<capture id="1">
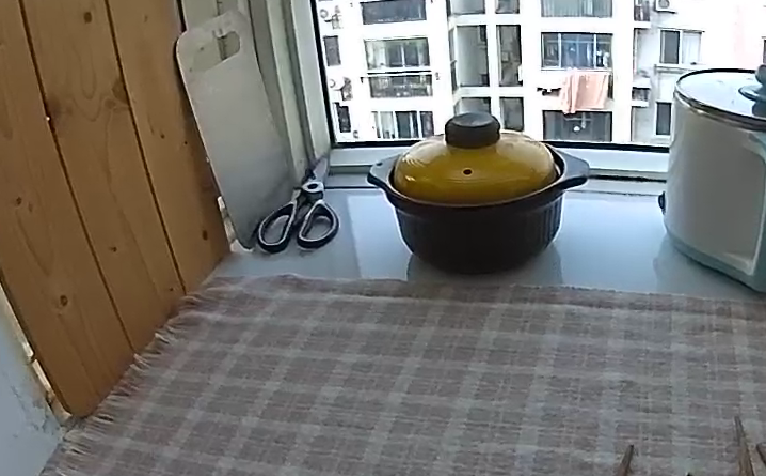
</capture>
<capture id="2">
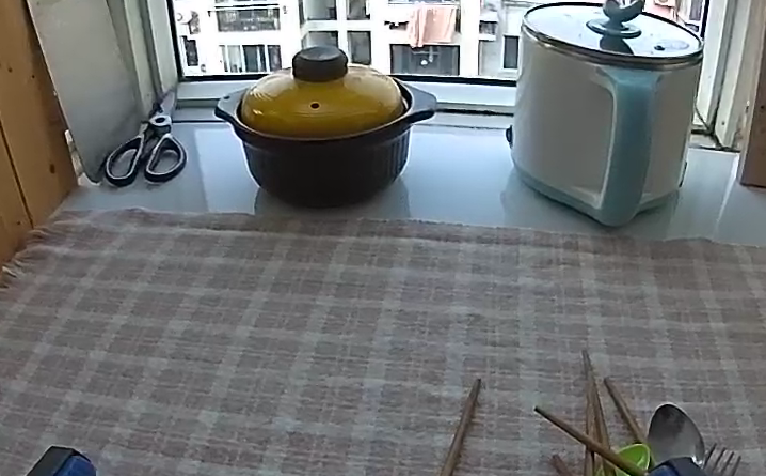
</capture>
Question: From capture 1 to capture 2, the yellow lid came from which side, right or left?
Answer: Right.

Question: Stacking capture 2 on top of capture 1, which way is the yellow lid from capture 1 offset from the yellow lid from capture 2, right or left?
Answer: Right.

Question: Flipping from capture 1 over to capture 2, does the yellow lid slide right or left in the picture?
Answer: Left.

